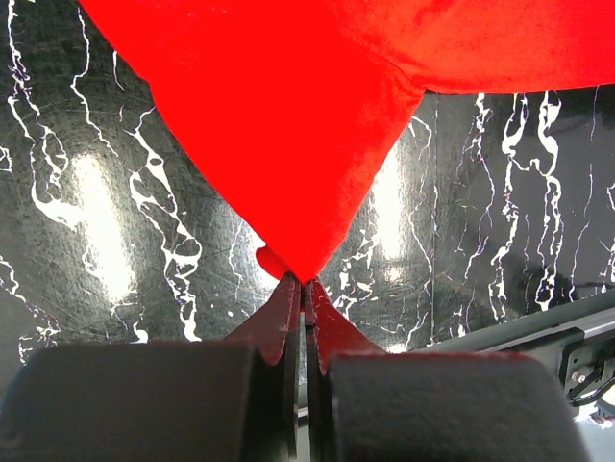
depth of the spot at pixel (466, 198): 0.321 m
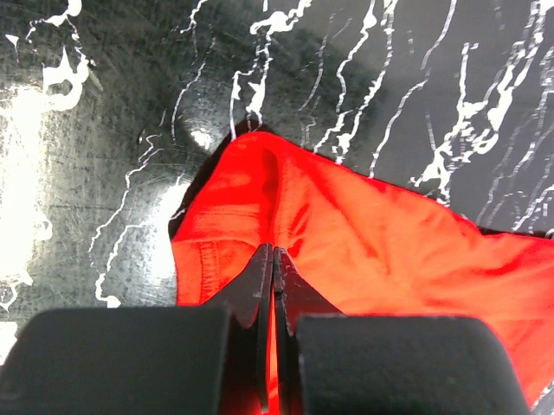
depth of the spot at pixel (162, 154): 0.178 m
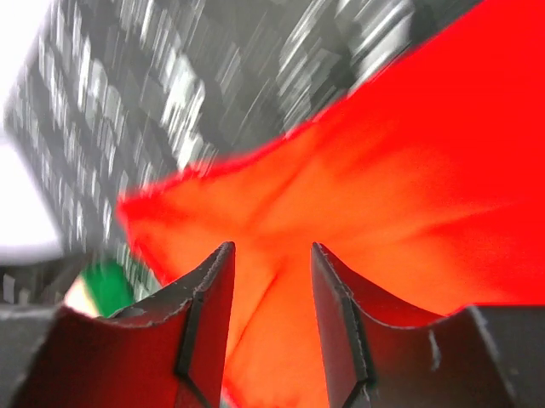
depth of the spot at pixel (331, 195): 0.261 m
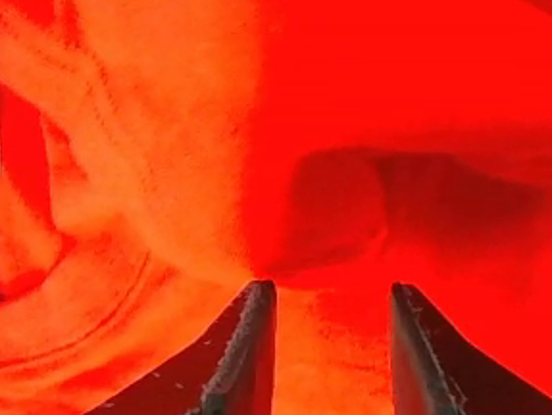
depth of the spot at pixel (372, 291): 0.167 m
